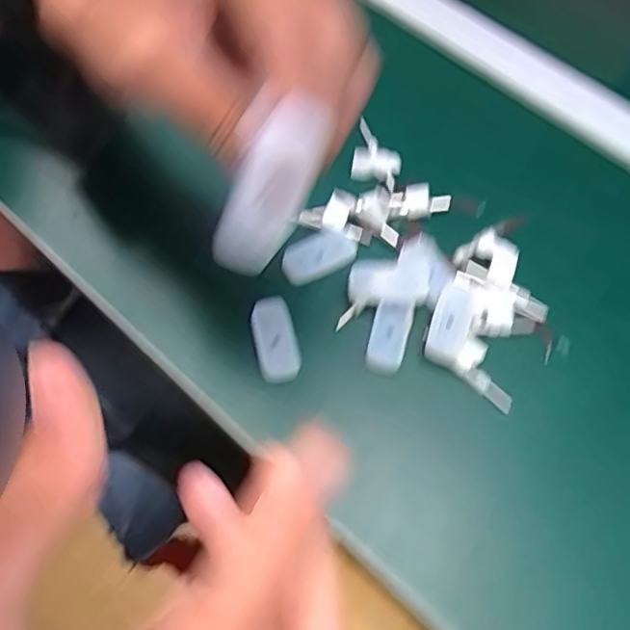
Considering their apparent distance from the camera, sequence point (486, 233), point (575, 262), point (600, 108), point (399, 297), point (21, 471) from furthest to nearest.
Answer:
point (575, 262), point (600, 108), point (486, 233), point (399, 297), point (21, 471)

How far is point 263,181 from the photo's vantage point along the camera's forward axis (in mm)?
185

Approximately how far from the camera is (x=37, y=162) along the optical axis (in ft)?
1.311

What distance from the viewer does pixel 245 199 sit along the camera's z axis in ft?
0.633

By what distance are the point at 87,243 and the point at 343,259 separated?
6.72 inches

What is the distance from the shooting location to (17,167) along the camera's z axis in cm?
40.2

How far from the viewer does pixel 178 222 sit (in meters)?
0.371

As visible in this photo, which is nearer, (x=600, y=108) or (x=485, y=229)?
(x=485, y=229)

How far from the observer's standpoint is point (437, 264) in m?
0.354

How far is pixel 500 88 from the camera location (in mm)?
468

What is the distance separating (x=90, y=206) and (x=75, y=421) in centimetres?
28.9

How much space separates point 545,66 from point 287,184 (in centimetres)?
39.9

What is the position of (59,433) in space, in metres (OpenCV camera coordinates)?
(-0.059, 0.027, 0.139)

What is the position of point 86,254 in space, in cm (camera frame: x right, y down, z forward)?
(-15.0, -3.9, 39.6)

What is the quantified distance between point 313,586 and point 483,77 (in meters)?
0.432

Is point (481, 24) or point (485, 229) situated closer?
point (485, 229)

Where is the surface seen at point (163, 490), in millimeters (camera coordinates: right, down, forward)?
(-129, 149, 514)

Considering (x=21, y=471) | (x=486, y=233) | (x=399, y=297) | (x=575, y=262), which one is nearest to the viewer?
(x=21, y=471)

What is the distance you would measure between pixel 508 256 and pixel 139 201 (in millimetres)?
231

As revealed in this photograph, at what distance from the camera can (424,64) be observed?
0.503 metres

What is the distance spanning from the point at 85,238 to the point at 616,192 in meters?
0.389

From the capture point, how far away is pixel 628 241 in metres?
0.489

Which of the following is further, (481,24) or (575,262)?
(575,262)
